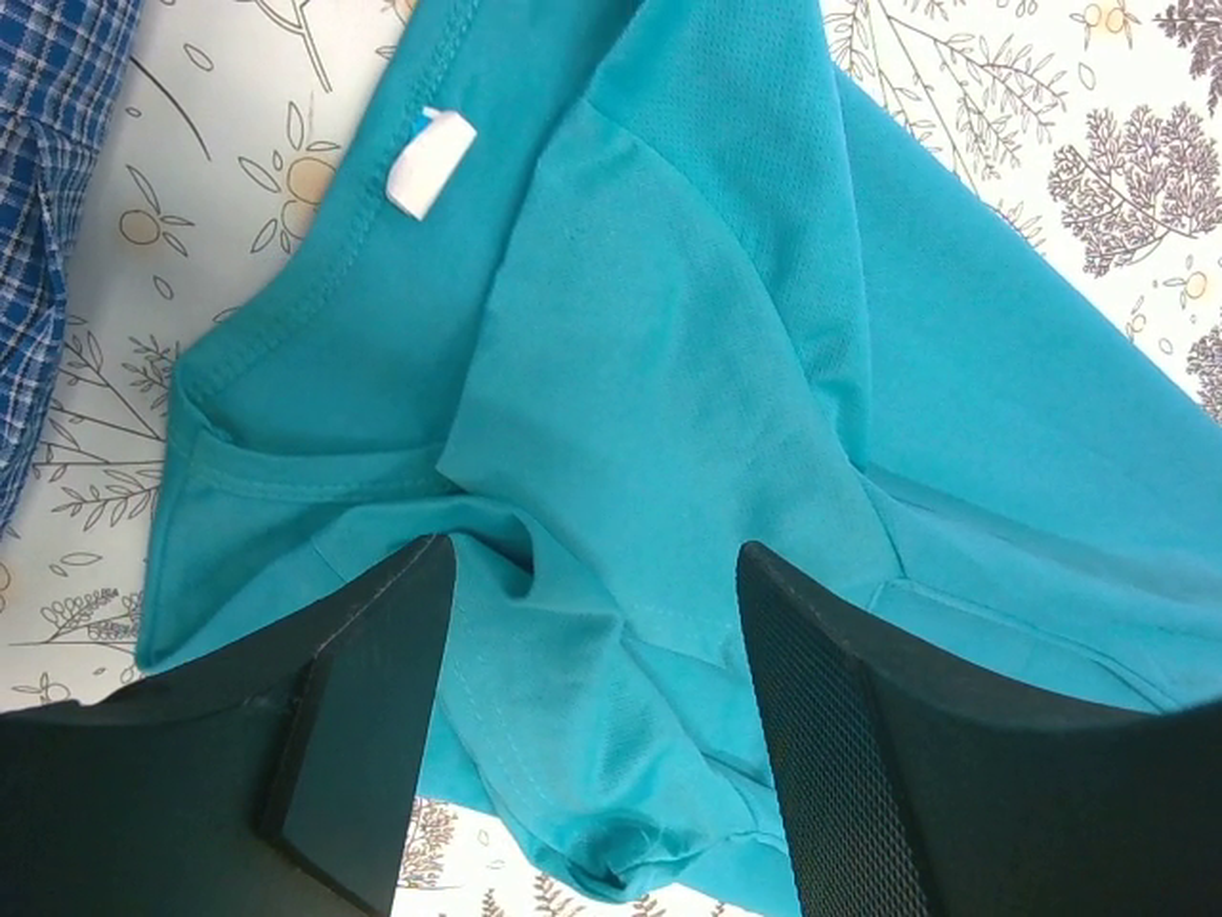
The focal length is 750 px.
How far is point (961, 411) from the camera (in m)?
0.241
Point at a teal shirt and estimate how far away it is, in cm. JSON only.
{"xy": [697, 316], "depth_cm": 20.8}
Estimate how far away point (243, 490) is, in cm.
19.3
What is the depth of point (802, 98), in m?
0.181
